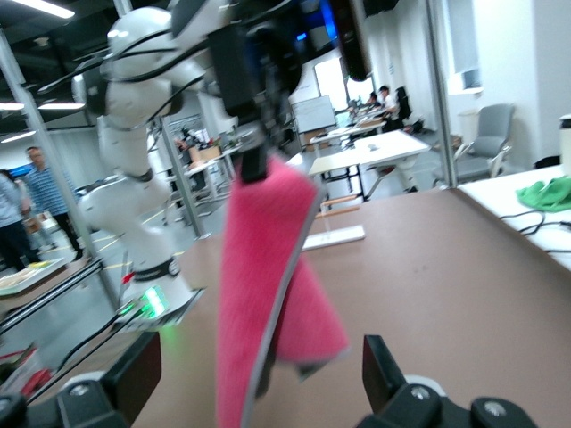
end effector tip to the cloth at (277,314) distance ... 72 mm.
